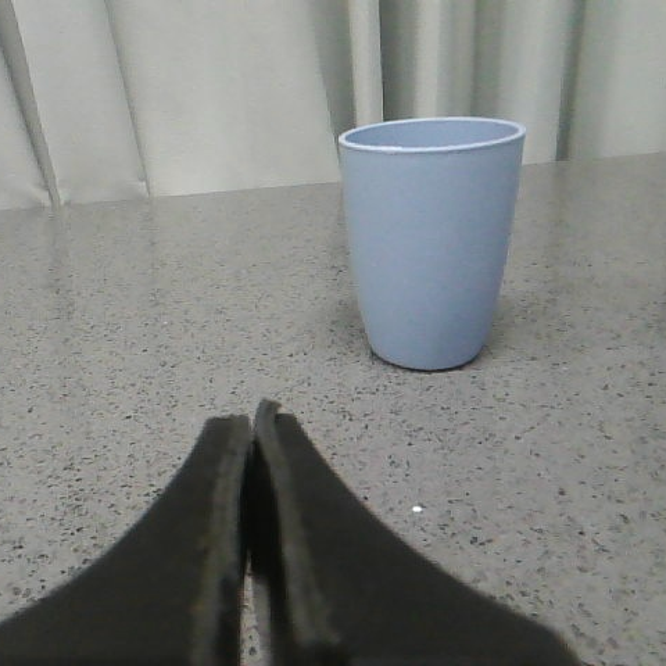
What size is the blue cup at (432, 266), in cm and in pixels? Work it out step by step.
Real size ≈ 12.2 cm
Edge pixels: (432, 118), (432, 371)
Size in pixels = 371 - 118 = 253 px
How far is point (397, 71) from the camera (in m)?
0.67
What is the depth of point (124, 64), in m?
0.64
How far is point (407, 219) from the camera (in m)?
0.28
